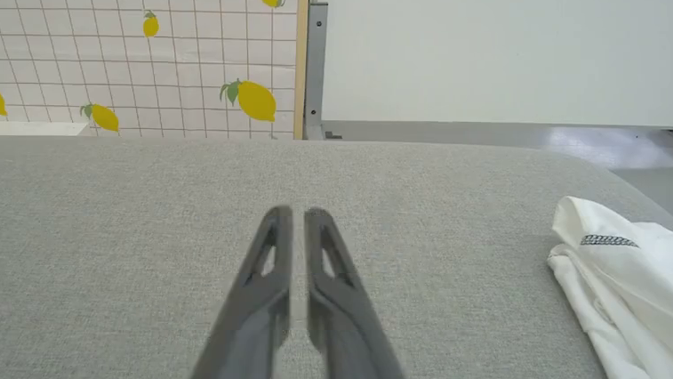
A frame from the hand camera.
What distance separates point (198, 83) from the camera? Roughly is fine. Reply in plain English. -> That's 879 mm.
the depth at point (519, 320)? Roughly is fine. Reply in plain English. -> Close to 255 mm.
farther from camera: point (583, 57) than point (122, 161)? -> Yes
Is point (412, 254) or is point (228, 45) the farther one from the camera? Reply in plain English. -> It's point (228, 45).
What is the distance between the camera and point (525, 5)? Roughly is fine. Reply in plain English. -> The depth is 1032 mm.
